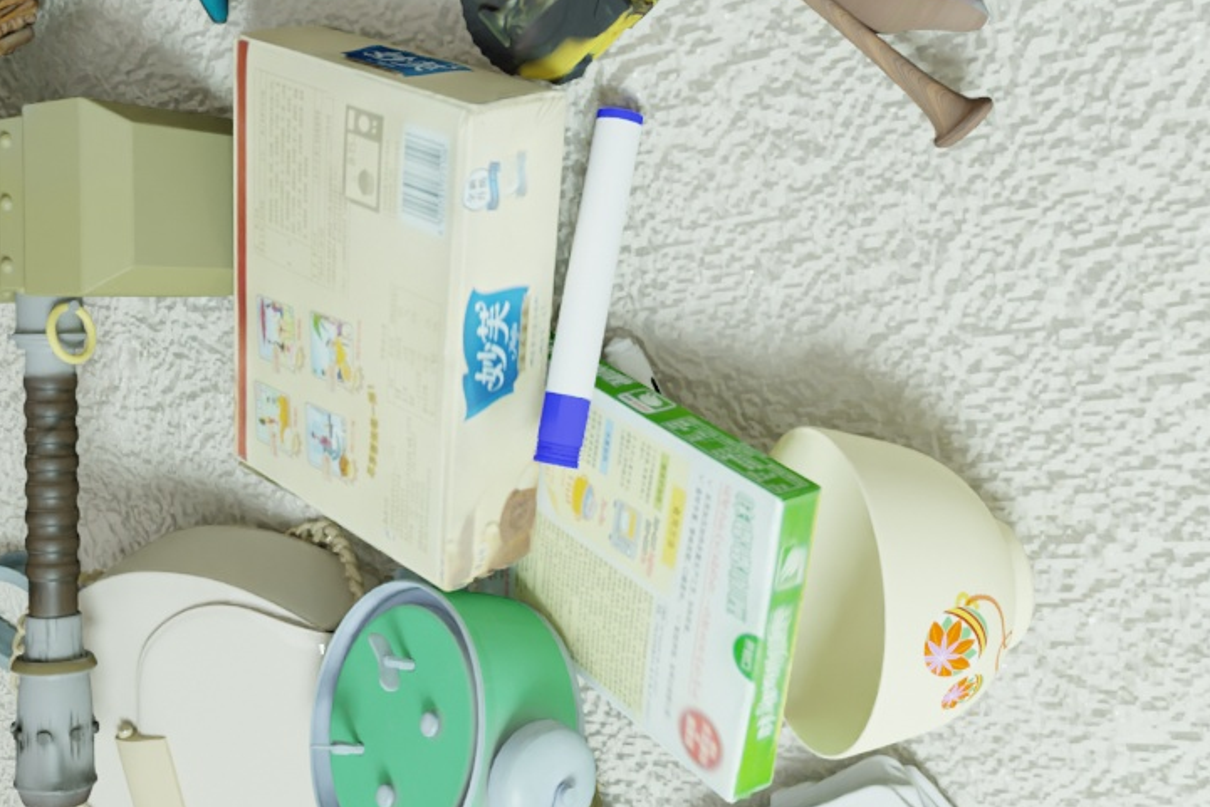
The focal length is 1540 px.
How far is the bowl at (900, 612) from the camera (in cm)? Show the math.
Endpoints: (838, 430), (838, 760)
Real size ≈ 12.1 cm
Size in the image = 760 − 430 = 330 px
Depth = focal length × real size / size in the image = 1540 × 12.1 / 330 = 56.5 cm
